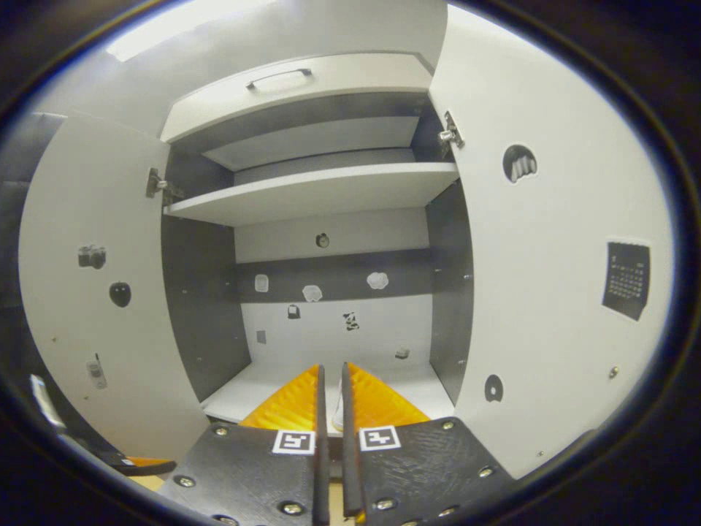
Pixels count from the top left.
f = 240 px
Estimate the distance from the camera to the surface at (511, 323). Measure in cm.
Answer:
About 17.5 centimetres.
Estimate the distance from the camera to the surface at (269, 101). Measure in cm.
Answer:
About 27.2 centimetres.
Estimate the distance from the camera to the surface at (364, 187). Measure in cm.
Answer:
About 35.2 centimetres.
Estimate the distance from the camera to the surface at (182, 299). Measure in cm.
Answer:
About 34.9 centimetres.
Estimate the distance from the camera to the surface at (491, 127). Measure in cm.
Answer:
About 15.5 centimetres.
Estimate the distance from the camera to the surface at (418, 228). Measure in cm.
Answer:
About 54.5 centimetres.
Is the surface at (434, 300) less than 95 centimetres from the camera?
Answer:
Yes.
